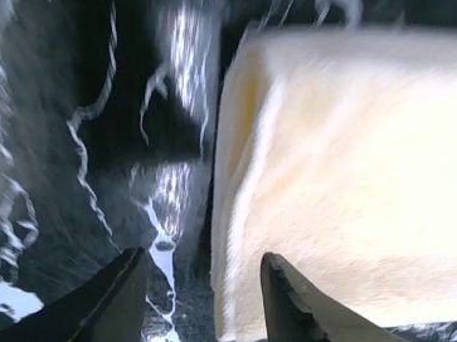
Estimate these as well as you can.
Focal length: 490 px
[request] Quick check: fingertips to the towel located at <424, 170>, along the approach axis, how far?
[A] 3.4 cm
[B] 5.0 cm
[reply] [B] 5.0 cm
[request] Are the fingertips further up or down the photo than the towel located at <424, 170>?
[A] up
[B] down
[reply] [B] down
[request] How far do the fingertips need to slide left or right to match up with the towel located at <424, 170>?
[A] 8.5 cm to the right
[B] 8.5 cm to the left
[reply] [A] 8.5 cm to the right
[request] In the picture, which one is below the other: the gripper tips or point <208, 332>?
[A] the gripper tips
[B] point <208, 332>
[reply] [B] point <208, 332>
